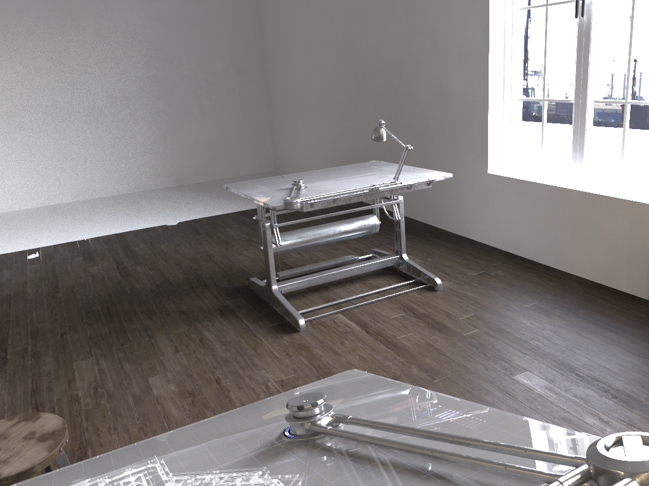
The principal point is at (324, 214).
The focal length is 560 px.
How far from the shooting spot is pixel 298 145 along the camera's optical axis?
301 inches

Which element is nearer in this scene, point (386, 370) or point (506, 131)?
point (386, 370)

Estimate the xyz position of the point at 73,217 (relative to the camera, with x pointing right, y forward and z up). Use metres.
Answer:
(-2.90, 6.50, -0.04)

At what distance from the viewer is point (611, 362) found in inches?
110

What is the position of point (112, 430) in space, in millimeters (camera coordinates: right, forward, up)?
(-949, 2513, -973)

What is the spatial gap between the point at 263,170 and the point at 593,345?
6159 mm

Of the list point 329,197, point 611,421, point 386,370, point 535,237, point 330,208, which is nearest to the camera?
point 611,421

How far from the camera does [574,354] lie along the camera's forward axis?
2884mm

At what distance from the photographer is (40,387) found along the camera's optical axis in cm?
291

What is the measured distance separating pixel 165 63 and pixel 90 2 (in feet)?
3.74

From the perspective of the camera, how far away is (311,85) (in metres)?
6.97

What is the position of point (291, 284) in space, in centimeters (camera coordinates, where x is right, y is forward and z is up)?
(-22, 373, -47)

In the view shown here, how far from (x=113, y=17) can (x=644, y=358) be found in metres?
6.89

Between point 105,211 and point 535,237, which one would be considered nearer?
point 535,237

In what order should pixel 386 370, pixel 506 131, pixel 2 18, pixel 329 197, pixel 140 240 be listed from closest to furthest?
1. pixel 386 370
2. pixel 329 197
3. pixel 506 131
4. pixel 140 240
5. pixel 2 18

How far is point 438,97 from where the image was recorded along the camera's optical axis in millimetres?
4866

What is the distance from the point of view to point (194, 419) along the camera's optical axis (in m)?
2.55

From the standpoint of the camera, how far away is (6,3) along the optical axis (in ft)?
21.6

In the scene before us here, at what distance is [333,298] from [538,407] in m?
1.60

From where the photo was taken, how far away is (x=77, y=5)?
6915 millimetres

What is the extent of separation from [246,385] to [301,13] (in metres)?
5.25

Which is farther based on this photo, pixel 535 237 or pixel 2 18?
pixel 2 18

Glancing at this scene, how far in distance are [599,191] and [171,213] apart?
14.6 feet
